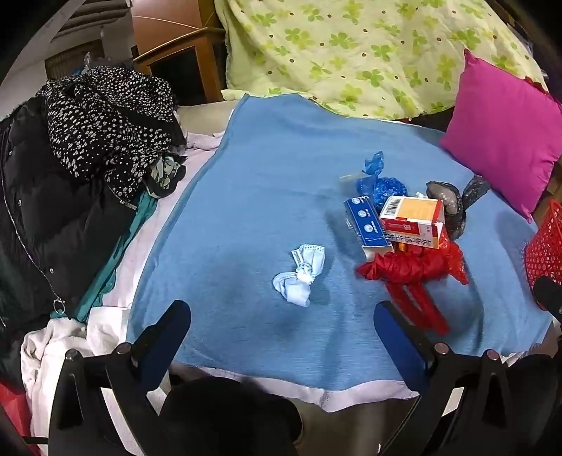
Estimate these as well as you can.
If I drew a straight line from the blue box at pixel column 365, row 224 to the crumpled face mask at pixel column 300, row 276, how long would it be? ~0.104 m
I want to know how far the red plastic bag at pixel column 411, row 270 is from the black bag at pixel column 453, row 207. ~0.105 m
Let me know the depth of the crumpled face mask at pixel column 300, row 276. ~0.262 m
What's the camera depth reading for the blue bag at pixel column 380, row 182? ~0.298 m
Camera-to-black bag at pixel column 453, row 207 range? ~0.212 m
